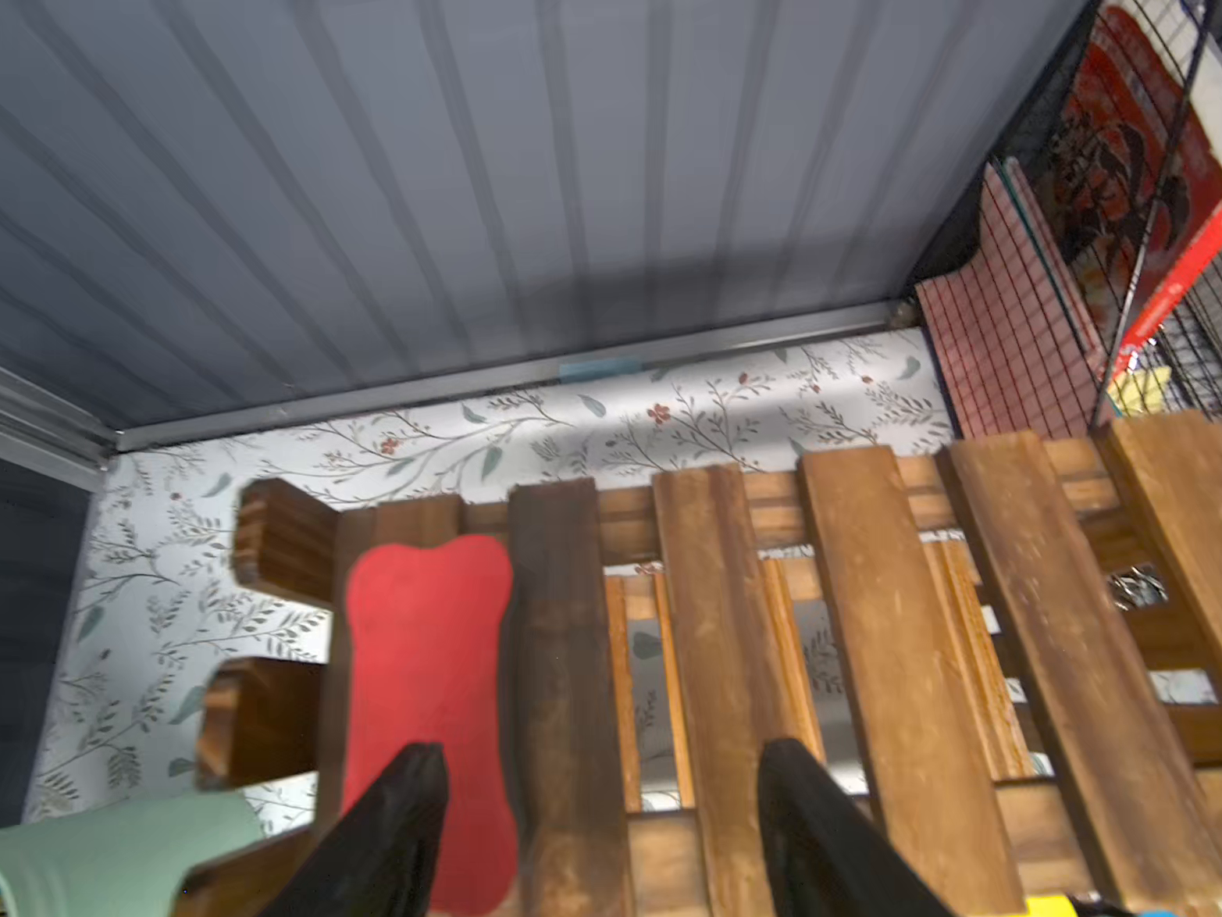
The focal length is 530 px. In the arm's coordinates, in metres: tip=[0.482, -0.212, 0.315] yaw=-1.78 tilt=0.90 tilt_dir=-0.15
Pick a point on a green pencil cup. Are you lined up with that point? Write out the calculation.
Green pencil cup: pixel (87, 873)
Going straight down, the gripper lands at: (604, 755)
Error right in the image ≈ -0.258 m
Error up in the image ≈ -0.054 m
Image right, in the arm's axes = (cos(yaw), sin(yaw)) = (cos(-1.78), sin(-1.78)) = (-0.208, -0.978)
Image up, in the arm's axes = (-sin(yaw), cos(yaw)) = (0.978, -0.208)
Move = error right × image right + error up × image up = -0.258 × (-0.208, -0.978) + (-0.054) × (0.978, -0.208) = (0.001, 0.264) m
Target = tip + move = (0.482, -0.212) + (0.001, 0.264) = (0.483, 0.052) m
Distance to move = √(0.001² + 0.264²) = 0.264 m
Lined up (within 0.02 m)? 0.264 ≥ 0.02, so no
